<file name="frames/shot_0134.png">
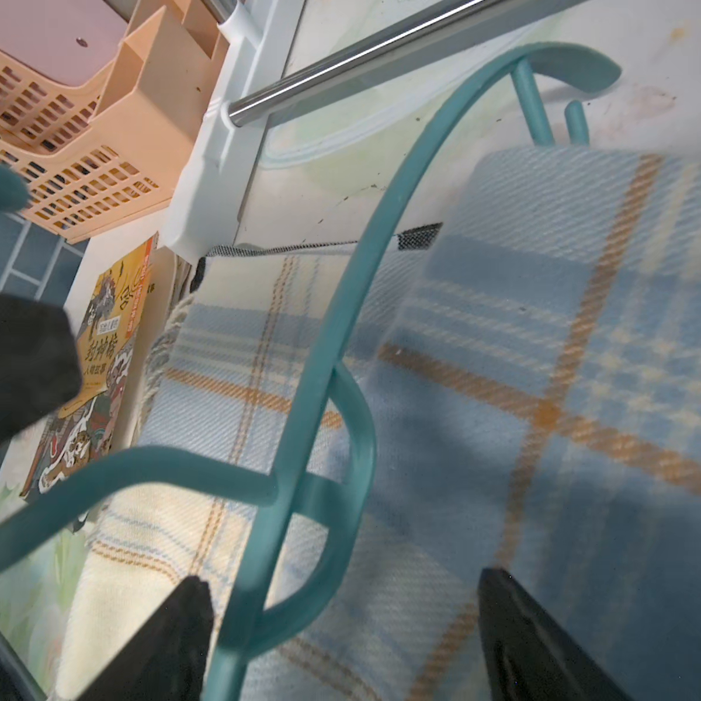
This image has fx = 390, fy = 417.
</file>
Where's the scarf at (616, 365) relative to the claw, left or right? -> Right.
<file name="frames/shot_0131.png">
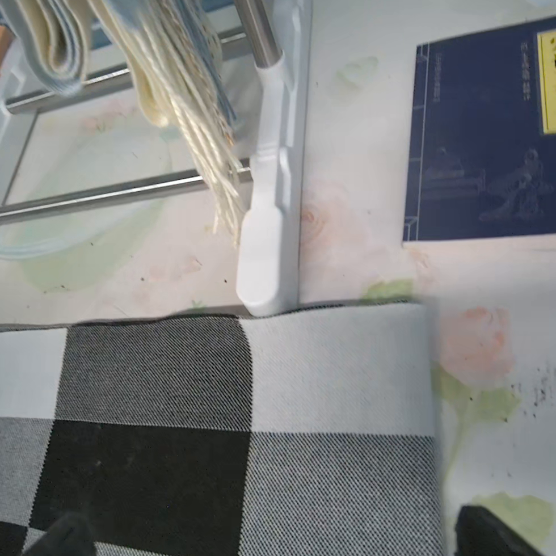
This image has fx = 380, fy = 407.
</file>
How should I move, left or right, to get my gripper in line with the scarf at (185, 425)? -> Left.
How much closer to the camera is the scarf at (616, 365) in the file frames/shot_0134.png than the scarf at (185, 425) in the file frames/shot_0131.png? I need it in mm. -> 167 millimetres.
